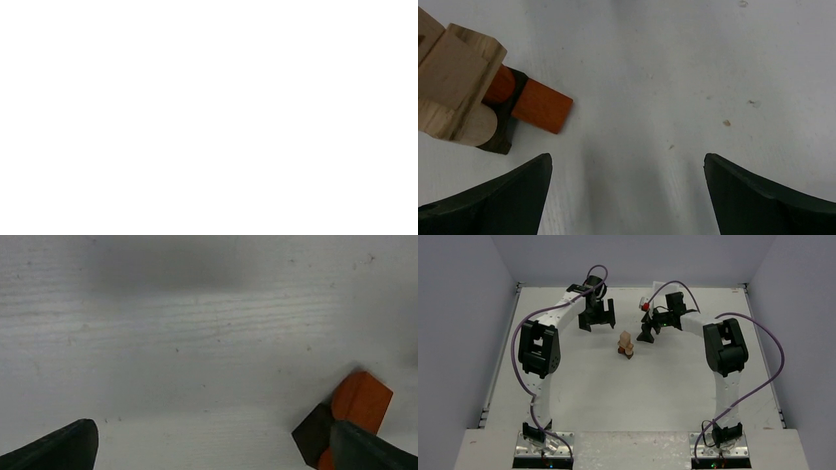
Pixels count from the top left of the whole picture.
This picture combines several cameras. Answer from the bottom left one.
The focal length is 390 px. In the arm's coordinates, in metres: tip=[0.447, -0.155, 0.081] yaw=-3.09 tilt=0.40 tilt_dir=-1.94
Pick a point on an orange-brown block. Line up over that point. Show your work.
Orange-brown block: at (360, 401)
Spot straight below the gripper: (190, 361)
Gap right in the picture: about 0.100 m
Gap up in the picture: about -0.027 m
Picture right, in the arm's axes = (cos(yaw), sin(yaw)) = (cos(-3.09), sin(-3.09)) = (-0.999, -0.052)
Picture up, in the arm's axes = (-sin(yaw), cos(yaw)) = (0.052, -0.999)
Move = gap right * picture right + gap up * picture up = 0.100 * (-0.999, -0.052) + (-0.027) * (0.052, -0.999) = (-0.101, 0.022) m
Goal = tip + move = (0.447, -0.155) + (-0.101, 0.022) = (0.346, -0.133) m
Length of the move = sqrt((-0.101)^2 + 0.022^2) = 0.103 m
Lined up already (within 0.02 m)? 0.103 >= 0.02, so no
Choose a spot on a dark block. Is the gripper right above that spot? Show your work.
Dark block: at (313, 432)
Spot straight below the gripper: (190, 361)
Gap right in the picture: about 0.073 m
Gap up in the picture: about -0.048 m
Picture right, in the arm's axes = (cos(yaw), sin(yaw)) = (cos(-3.09), sin(-3.09)) = (-0.999, -0.052)
Picture up, in the arm's axes = (-sin(yaw), cos(yaw)) = (0.052, -0.999)
Move = gap right * picture right + gap up * picture up = 0.073 * (-0.999, -0.052) + (-0.048) * (0.052, -0.999) = (-0.075, 0.044) m
Goal = tip + move = (0.447, -0.155) + (-0.075, 0.044) = (0.372, -0.111) m
Length of the move = sqrt((-0.075)^2 + 0.044^2) = 0.087 m
Lined up (within 0.02 m)? 0.087 >= 0.02, so no
